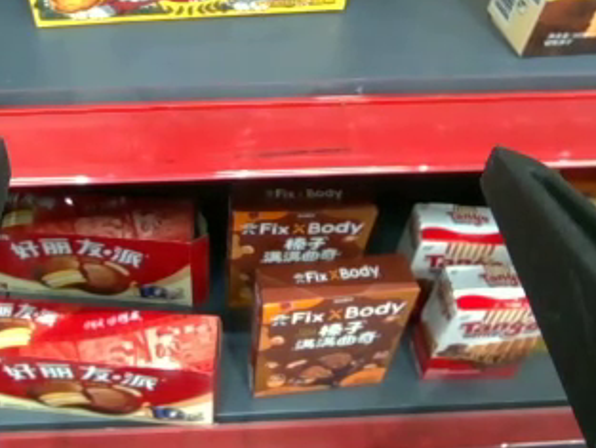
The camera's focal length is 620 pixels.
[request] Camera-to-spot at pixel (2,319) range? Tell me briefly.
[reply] Looks like 0.526 m.
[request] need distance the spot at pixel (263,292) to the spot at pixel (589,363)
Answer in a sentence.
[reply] It comes to 0.530 m.
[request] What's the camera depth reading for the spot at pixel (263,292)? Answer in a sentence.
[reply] The depth is 0.623 m.
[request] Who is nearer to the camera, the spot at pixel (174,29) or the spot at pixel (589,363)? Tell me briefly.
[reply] Going with the spot at pixel (589,363).
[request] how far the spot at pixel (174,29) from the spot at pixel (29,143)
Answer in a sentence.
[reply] It's about 0.107 m.
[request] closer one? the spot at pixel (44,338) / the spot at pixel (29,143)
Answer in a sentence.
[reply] The spot at pixel (29,143) is closer.
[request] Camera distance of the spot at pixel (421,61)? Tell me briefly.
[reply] About 0.358 m from the camera.
